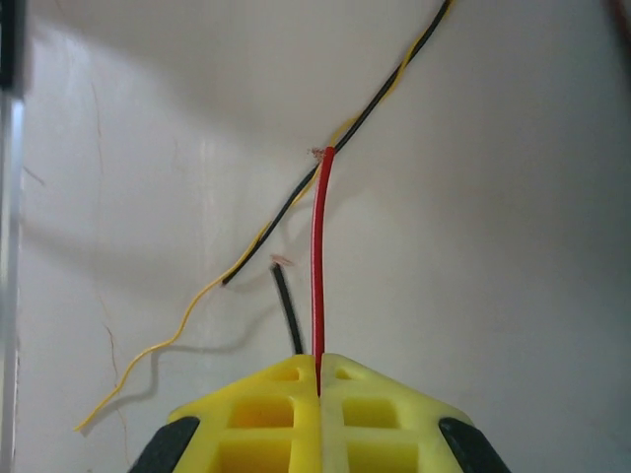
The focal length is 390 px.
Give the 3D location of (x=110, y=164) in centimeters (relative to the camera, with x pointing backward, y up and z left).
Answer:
(-23.5, 4.4, 12.4)

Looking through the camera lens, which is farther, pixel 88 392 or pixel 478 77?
pixel 88 392

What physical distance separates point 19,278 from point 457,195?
27.1 cm

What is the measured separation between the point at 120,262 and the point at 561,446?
10.28 inches

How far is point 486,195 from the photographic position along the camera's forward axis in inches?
7.90

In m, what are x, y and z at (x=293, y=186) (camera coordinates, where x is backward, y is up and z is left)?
(-0.217, 0.028, 0.011)

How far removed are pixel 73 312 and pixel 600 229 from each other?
30.1cm

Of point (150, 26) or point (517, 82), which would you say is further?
point (150, 26)

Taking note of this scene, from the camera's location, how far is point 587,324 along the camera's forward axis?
19.2 cm

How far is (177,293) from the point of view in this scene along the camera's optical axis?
0.745 ft

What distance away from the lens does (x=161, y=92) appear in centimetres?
23.1

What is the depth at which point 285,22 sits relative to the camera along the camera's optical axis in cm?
21.9

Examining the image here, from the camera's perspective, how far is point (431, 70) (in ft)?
0.676

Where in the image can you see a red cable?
(316,256)

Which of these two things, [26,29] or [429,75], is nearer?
[429,75]

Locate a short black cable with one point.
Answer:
(287, 305)

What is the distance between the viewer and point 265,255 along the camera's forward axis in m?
0.219

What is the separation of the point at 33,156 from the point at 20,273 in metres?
0.075

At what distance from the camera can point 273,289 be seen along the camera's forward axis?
218 millimetres
